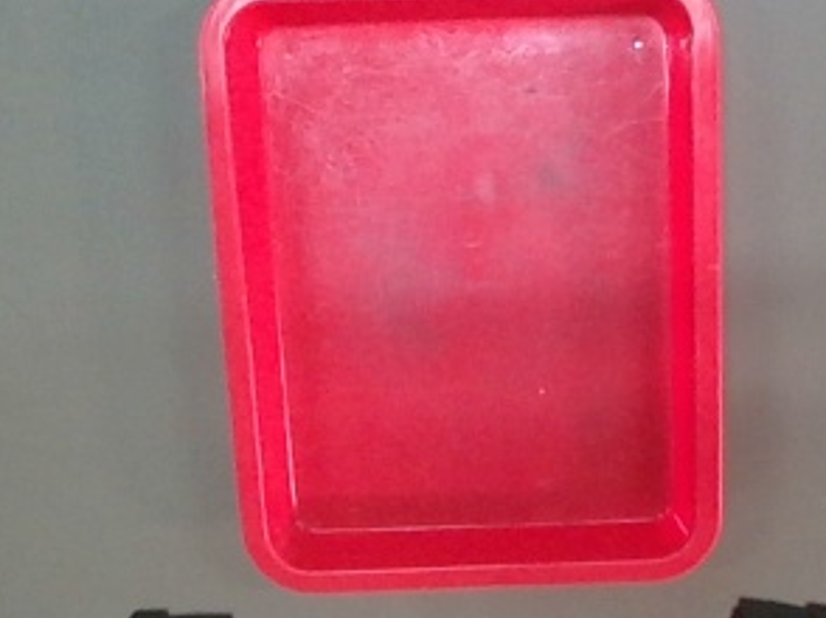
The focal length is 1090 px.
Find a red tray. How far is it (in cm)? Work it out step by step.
Location: (467, 161)
Endpoints: (219, 286), (719, 269)
Size in pixels = √((719 − 219)² + (286 − 269)²) = 500 px
Physical size ≈ 26.5 cm
Depth = focal length × physical size / size in pixels = 1090 × 26.5 / 500 = 57.8 cm
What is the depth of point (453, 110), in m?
0.585
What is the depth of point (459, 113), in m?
0.585
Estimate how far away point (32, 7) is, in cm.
57.3
